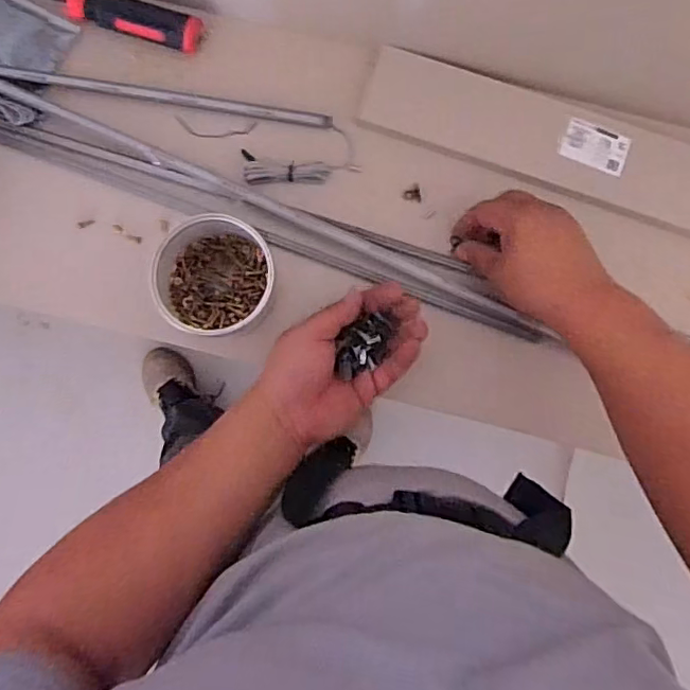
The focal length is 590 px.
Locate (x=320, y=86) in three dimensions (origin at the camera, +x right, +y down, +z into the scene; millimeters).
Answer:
(-24, -256, 552)

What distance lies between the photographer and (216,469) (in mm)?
461

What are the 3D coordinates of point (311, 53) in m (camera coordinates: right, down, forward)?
(-0.034, -0.288, 0.548)

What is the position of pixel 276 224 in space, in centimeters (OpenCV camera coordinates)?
(-6.6, -11.6, 54.2)

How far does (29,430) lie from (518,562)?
2.530 feet

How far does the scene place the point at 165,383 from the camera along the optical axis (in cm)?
142.0

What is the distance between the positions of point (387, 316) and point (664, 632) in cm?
51.7

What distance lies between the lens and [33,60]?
0.530 meters

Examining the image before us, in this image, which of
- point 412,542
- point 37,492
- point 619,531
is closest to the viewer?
point 412,542

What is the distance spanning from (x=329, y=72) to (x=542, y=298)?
293 millimetres

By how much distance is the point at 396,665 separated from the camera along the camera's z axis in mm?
315

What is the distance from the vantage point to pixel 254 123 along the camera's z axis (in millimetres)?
547

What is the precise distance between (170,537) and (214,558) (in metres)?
0.038

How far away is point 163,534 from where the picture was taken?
437 millimetres

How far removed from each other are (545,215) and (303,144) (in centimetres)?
23.0

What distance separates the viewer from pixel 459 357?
59.3 cm

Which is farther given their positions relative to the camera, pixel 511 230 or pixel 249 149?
pixel 249 149

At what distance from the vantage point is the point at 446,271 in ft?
1.838

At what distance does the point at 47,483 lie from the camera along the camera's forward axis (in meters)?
0.932

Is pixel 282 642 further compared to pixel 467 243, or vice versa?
pixel 467 243

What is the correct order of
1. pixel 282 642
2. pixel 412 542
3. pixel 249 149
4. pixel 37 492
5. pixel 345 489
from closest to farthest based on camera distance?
1. pixel 282 642
2. pixel 412 542
3. pixel 345 489
4. pixel 249 149
5. pixel 37 492

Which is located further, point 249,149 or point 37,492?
point 37,492

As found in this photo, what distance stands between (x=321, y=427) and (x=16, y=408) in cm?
55.6
